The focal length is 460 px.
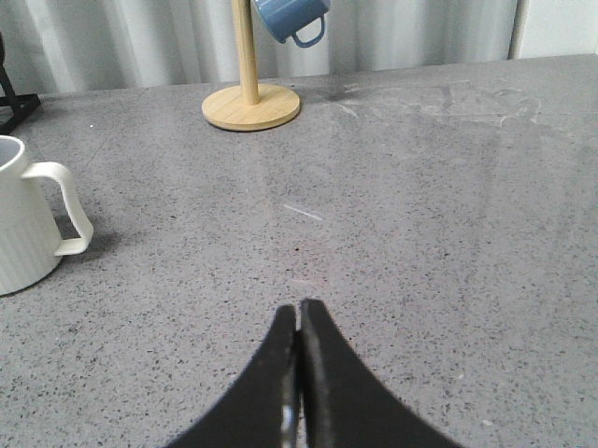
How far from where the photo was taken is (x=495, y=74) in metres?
0.649

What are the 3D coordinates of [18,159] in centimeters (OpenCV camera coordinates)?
(-19.0, -3.7, 31.8)

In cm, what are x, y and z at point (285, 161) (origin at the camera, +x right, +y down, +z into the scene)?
(-1.1, -5.4, 48.6)

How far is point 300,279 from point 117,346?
130 mm

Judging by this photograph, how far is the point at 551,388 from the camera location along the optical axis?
0.254 m

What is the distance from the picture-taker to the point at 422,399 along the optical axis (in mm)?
254

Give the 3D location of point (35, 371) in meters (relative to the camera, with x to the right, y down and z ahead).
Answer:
(-0.161, 0.098, 0.288)

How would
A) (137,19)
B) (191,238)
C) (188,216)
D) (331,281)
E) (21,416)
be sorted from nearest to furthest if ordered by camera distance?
(21,416), (331,281), (191,238), (188,216), (137,19)

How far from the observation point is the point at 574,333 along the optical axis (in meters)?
0.283

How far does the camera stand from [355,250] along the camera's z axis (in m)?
0.360

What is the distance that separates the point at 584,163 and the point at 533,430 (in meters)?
0.302

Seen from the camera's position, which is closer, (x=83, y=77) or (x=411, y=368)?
(x=411, y=368)

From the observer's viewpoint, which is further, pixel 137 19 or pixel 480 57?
pixel 480 57

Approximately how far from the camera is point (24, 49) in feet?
2.322

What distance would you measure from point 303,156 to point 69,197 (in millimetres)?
237

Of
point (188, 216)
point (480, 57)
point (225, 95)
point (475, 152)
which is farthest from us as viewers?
point (480, 57)

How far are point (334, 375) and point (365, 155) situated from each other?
0.421 meters

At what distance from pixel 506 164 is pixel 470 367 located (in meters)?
0.250

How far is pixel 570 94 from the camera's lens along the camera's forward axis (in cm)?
57.5

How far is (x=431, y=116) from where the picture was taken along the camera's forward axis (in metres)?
0.552

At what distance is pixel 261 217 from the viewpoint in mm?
405

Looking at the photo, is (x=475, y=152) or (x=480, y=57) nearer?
(x=475, y=152)

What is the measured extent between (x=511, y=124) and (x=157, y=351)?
441 mm
